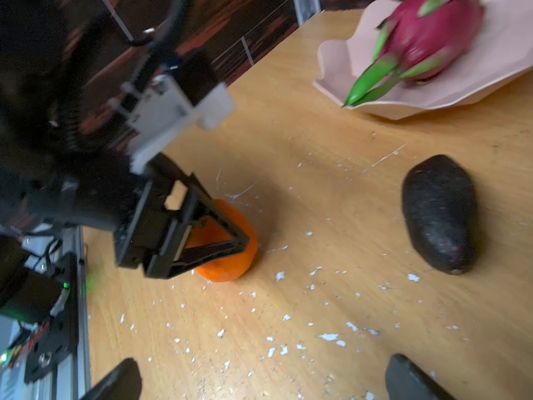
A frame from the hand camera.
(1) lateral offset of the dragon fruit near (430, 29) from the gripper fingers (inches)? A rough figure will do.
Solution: Right: 7 in.
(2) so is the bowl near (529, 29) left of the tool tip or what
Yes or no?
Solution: No.
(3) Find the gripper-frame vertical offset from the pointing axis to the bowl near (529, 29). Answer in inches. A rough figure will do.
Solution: Up: 5 in.
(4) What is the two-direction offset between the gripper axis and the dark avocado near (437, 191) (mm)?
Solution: Right: 137 mm; up: 22 mm.
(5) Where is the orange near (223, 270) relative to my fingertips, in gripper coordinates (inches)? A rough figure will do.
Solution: Left: 1 in; down: 2 in; forward: 5 in.
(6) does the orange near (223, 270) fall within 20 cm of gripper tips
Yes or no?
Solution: Yes.
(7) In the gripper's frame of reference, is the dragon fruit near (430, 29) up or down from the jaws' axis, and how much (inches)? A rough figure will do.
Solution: Up: 5 in.
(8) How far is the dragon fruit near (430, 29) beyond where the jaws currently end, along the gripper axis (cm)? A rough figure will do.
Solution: 26 cm.
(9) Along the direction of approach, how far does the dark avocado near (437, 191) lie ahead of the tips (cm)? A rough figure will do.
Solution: 12 cm.
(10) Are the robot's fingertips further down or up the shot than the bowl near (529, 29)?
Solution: Down.
